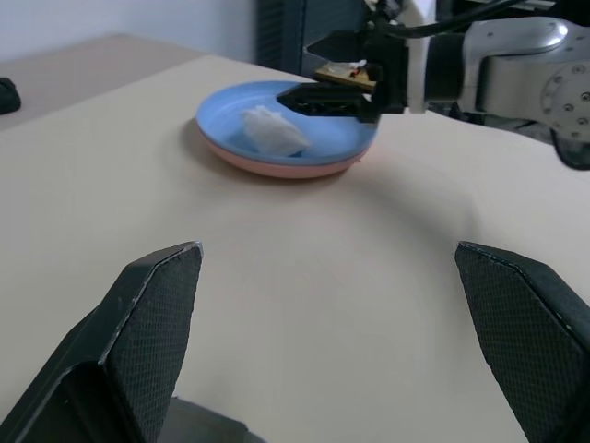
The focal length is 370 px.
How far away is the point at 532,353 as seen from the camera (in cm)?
6.8

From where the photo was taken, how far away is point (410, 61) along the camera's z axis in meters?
0.267

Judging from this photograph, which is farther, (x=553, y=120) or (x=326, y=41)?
(x=326, y=41)

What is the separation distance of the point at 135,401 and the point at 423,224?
0.295 meters

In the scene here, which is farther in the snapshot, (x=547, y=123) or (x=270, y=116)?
(x=270, y=116)

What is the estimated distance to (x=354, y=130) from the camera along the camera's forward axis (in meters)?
0.410

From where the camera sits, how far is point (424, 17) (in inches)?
10.10

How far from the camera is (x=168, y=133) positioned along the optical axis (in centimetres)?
40.8

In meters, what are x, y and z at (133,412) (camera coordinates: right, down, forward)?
(-0.028, 0.032, 0.062)

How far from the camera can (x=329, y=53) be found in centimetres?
34.9

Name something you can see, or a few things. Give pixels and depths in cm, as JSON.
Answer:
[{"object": "salmon pink plate", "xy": [276, 170], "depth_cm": 32.3}]

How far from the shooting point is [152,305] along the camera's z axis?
0.229ft

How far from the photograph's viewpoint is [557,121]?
0.782ft

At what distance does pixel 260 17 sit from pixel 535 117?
38.44 inches

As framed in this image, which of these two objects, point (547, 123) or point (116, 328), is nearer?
point (116, 328)

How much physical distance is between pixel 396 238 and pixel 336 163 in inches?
3.50

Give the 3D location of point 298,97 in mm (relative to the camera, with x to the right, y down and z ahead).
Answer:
(2, -109, 316)

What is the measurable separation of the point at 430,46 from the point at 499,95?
60 millimetres
